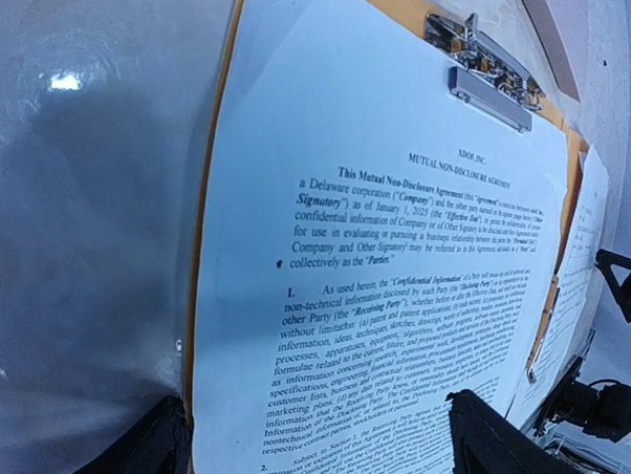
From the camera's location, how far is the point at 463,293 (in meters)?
0.164

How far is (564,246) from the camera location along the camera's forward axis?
25.5 centimetres

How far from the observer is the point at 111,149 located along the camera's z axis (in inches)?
2.75

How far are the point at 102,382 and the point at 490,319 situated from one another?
189 millimetres

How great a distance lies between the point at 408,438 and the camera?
170 millimetres

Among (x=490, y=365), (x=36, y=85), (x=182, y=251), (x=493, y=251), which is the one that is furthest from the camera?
(x=490, y=365)

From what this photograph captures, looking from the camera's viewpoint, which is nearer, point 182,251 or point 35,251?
point 35,251

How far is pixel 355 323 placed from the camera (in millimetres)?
125

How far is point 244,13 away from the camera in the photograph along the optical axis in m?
0.078

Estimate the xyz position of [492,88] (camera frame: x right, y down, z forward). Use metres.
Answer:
(0.075, -0.062, 0.136)

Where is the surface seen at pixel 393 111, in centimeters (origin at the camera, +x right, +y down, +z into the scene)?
(2.5, -4.0, 11.2)

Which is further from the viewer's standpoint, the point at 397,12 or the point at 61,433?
the point at 397,12

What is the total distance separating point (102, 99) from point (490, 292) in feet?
0.623

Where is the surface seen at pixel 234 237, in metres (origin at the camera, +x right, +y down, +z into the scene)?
(-0.020, 0.000, 0.092)

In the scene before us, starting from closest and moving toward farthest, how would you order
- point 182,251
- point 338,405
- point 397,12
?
point 182,251
point 397,12
point 338,405

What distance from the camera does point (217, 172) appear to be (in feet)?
0.281

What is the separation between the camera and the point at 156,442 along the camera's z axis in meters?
0.074

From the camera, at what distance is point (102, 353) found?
7.8cm

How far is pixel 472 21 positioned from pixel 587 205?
25.9cm

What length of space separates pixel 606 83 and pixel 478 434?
1.487 feet

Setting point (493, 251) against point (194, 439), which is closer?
point (194, 439)

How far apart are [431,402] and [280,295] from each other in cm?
12.0

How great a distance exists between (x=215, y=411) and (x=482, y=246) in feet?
0.448
